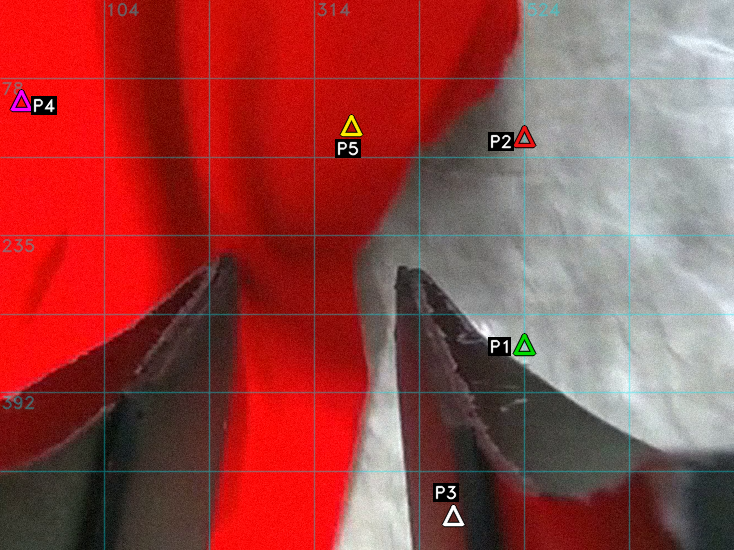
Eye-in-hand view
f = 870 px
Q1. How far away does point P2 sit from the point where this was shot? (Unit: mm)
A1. about 155mm

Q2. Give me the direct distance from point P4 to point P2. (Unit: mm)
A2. about 97mm

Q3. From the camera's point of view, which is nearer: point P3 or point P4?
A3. point P3

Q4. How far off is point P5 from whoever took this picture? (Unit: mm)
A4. about 147mm

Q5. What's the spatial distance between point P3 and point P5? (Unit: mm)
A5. about 88mm

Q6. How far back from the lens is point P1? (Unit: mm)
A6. about 169mm

